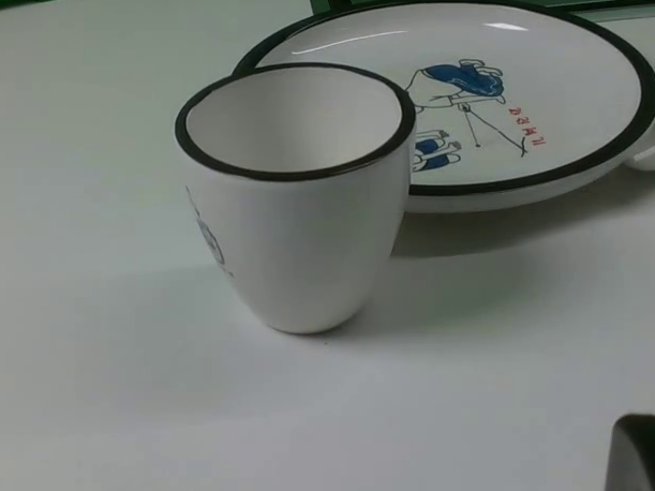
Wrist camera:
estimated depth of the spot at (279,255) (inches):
12.0
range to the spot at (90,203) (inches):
16.9
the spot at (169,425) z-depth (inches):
12.4
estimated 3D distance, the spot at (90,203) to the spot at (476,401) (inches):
8.0
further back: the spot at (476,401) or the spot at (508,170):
spot at (508,170)
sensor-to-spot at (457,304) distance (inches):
14.1
